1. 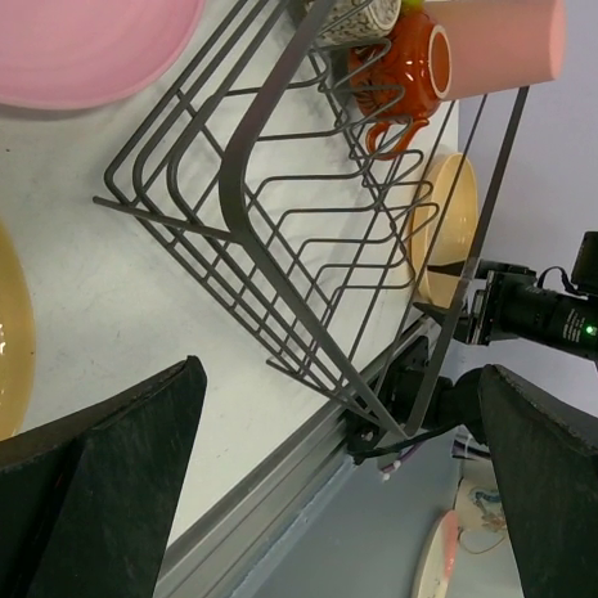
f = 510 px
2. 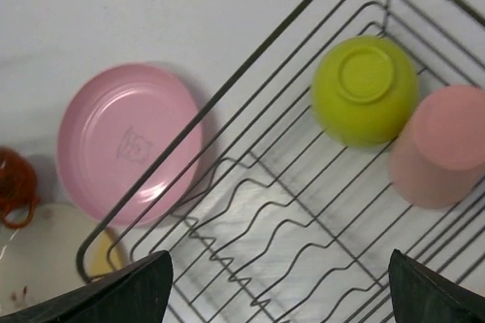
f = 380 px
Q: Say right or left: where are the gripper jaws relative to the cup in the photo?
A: right
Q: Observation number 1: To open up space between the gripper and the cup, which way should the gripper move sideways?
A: left
